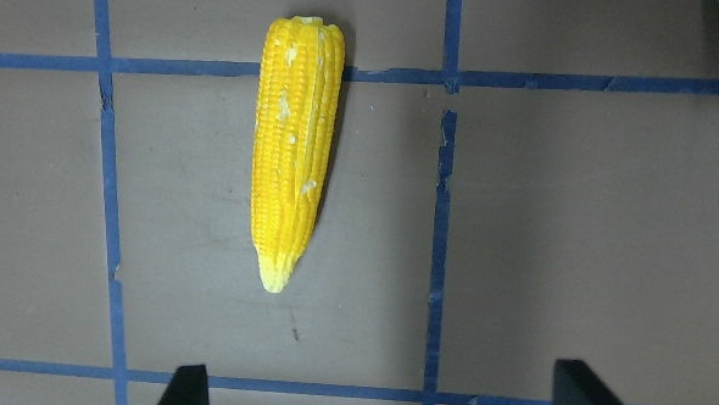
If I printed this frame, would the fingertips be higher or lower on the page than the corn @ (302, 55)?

Lower

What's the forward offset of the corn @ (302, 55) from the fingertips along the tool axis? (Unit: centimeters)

18.6 centimeters

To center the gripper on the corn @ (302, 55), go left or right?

Left

